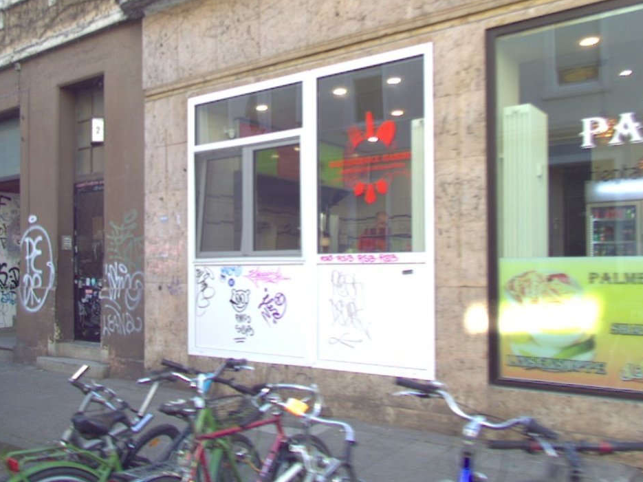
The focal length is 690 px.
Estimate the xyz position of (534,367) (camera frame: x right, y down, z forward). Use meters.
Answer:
(1.59, 0.94, 5.54)

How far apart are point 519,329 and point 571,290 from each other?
46 cm

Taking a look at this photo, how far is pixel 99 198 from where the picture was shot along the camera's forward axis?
30.8ft

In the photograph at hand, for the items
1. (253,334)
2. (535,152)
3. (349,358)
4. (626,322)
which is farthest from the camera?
(253,334)

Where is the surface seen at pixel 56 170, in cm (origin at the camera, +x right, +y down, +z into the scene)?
(-365, -95, 905)

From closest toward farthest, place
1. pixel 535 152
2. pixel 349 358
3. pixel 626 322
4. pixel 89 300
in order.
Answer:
pixel 626 322 < pixel 535 152 < pixel 349 358 < pixel 89 300

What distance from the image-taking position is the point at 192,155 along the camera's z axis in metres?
7.44

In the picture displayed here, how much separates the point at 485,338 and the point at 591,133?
5.46 ft

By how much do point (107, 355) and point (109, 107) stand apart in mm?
3827

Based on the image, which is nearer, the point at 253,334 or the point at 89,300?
the point at 253,334

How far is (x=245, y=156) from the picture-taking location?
23.0 ft

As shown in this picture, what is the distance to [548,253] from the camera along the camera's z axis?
5899mm

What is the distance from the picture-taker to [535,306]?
560cm

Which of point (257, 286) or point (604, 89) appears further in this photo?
point (604, 89)

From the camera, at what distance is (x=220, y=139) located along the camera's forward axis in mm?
7890

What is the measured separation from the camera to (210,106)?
25.3 ft

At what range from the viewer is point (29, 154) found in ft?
30.7

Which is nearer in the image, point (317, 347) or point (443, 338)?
point (443, 338)

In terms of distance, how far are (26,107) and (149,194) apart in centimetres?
305

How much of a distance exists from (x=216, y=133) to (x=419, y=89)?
229 centimetres

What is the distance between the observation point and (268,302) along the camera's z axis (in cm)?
687

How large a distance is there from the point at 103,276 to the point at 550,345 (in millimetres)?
5734

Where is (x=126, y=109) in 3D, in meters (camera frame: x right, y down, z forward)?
(-2.42, -1.59, 8.27)
